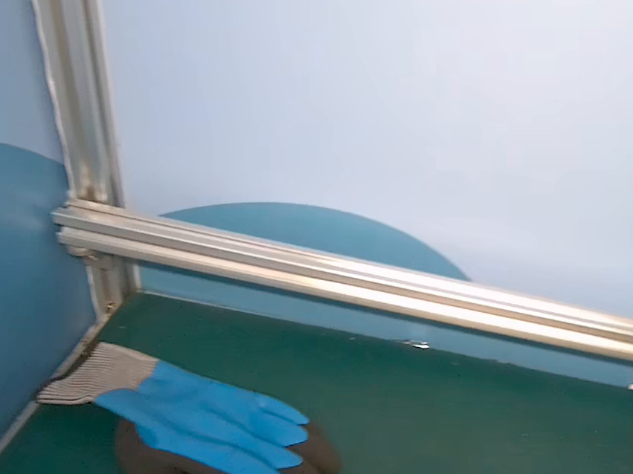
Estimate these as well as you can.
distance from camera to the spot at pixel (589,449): 39 cm
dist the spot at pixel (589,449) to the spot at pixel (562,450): 3 cm
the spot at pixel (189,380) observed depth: 41 cm
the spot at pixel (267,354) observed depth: 47 cm
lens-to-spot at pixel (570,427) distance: 41 cm
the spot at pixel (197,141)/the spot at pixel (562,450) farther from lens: the spot at pixel (197,141)
